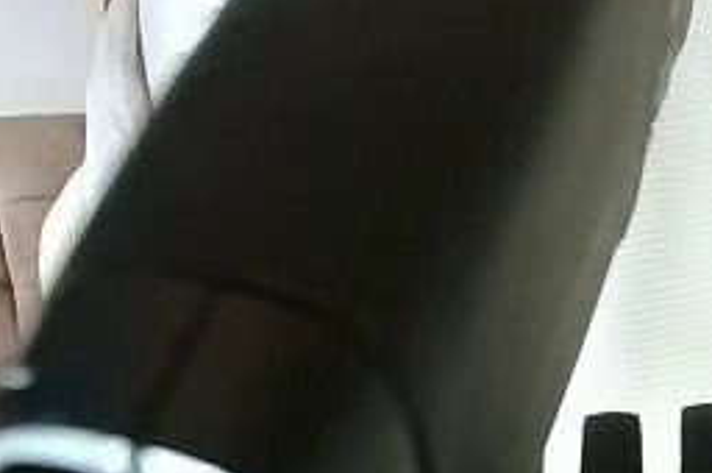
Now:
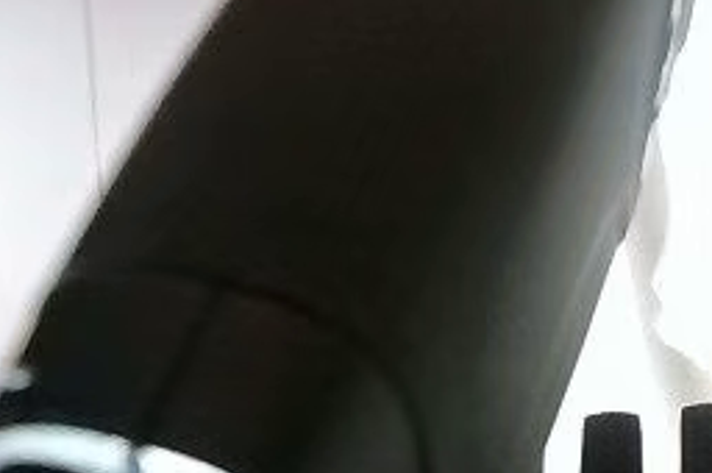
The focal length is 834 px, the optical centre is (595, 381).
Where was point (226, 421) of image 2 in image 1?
on the gripper
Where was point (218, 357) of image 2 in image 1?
on the gripper
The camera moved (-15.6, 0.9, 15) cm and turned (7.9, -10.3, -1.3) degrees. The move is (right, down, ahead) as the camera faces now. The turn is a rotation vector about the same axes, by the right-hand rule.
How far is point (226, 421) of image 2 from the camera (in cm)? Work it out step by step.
In image 1: it moves with the camera, so can't triangulate
Estimated depth: about 4.9 cm
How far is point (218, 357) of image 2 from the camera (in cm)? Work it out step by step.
In image 1: it moves with the camera, so can't triangulate
Estimated depth: about 5.0 cm
